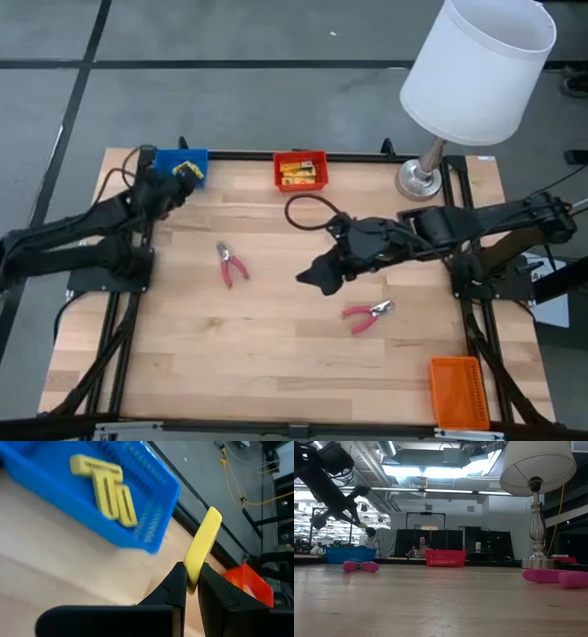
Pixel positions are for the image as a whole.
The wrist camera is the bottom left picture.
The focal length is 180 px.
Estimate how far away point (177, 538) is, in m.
0.302
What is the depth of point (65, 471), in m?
0.191
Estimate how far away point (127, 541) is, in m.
0.190
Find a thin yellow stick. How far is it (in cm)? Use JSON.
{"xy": [203, 546], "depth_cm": 10.9}
